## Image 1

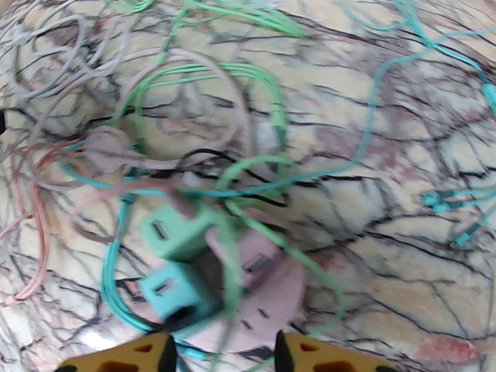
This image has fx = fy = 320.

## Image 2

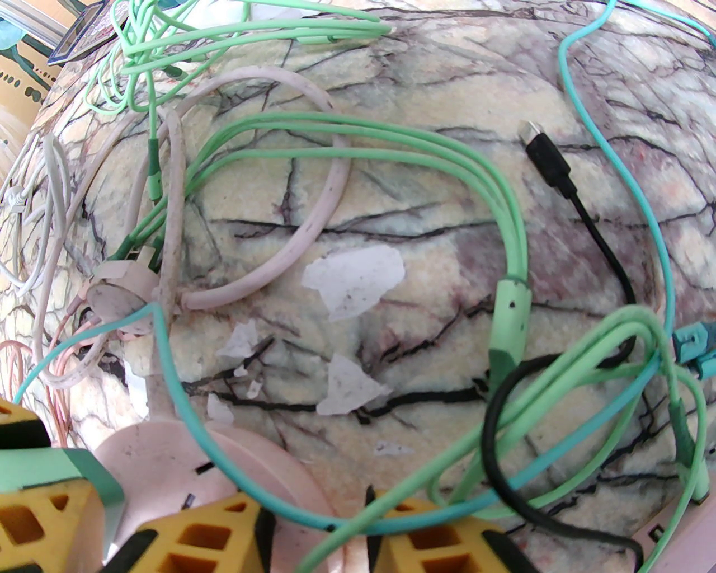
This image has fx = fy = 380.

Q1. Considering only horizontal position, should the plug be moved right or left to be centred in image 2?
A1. Left.

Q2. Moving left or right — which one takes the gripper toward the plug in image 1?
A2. Left.

